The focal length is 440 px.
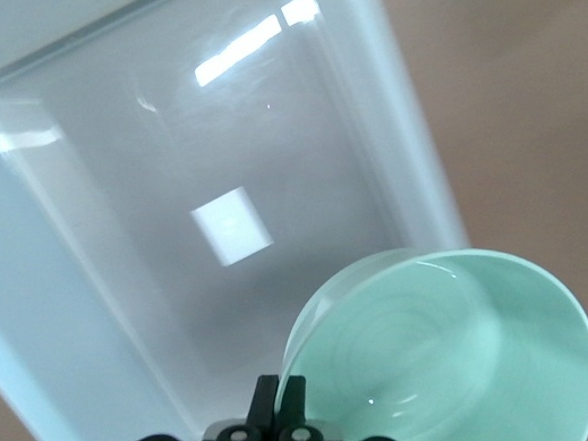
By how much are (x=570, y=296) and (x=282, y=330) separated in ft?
0.688

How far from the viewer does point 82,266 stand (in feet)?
1.026

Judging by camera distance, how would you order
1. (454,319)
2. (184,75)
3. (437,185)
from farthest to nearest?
1. (437,185)
2. (184,75)
3. (454,319)

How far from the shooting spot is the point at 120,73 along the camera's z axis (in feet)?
0.917

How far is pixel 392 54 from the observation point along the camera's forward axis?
279mm

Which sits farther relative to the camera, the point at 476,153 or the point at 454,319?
the point at 476,153

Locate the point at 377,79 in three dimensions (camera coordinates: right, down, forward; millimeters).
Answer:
(54, -90, 282)

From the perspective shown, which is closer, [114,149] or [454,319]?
[454,319]

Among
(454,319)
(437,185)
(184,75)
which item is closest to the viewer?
(454,319)

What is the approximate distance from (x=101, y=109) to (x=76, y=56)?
0.110ft

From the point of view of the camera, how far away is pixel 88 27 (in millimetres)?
272

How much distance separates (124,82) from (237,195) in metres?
0.100

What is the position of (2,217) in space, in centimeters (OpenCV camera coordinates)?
(-19.8, -0.2, 30.3)

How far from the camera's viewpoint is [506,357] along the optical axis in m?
0.188

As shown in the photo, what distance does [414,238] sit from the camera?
0.310 metres

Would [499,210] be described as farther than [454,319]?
Yes

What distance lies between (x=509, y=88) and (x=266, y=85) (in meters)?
0.159

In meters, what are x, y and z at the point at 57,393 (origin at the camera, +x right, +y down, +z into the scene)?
(-0.182, 0.134, 0.337)

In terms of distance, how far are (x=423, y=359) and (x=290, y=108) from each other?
175 mm

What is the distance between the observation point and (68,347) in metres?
0.328

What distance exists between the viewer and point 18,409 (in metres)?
0.336

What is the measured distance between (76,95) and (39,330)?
172mm

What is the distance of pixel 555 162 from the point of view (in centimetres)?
29.8
